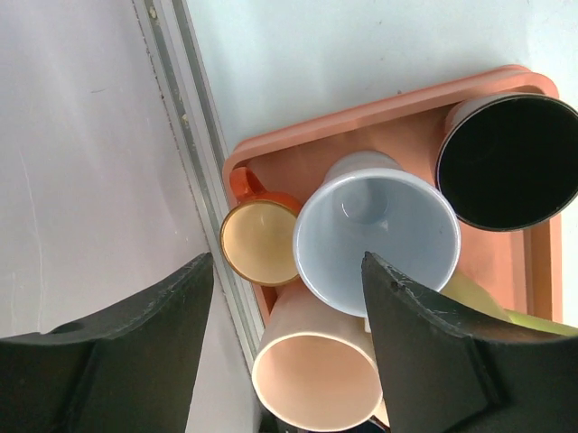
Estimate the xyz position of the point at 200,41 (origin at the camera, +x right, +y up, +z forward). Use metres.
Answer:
(-0.070, 0.136, 0.268)

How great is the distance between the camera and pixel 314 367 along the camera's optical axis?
0.945 feet

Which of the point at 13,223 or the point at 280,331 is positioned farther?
the point at 280,331

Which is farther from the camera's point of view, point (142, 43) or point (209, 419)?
point (209, 419)

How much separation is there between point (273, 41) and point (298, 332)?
0.21m

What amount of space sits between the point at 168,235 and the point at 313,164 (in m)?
0.15

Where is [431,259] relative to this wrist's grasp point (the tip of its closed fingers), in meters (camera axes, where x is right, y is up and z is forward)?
(0.079, -0.005, 0.046)

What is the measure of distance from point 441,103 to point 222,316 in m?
0.30

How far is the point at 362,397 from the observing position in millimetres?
247

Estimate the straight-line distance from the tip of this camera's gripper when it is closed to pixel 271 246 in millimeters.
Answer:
106

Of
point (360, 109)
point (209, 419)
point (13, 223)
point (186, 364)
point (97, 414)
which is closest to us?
point (97, 414)

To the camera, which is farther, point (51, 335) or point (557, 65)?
point (557, 65)

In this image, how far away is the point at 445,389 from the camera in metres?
0.07

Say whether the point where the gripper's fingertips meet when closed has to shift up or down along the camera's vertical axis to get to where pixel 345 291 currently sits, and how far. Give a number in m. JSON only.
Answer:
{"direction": "down", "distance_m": 0.024}

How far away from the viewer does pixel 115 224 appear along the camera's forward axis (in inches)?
10.23

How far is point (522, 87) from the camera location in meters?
0.21

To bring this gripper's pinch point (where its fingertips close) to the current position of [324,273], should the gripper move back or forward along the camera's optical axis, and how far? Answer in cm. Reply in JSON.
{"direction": "forward", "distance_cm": 5.4}

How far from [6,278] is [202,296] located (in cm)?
12.2

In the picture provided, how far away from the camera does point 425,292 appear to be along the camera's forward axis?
0.10m

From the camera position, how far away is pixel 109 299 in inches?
9.74

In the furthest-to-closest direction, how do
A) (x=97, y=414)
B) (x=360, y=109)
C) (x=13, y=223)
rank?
(x=360, y=109), (x=13, y=223), (x=97, y=414)

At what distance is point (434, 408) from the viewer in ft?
0.25

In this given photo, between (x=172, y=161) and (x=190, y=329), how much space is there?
0.26 meters

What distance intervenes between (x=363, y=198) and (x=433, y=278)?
0.08 metres

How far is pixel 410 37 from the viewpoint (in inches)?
9.53

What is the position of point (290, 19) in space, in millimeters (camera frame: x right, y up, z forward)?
(-1, 143, 251)

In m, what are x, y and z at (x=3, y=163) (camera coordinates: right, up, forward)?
(-0.151, 0.029, 0.182)
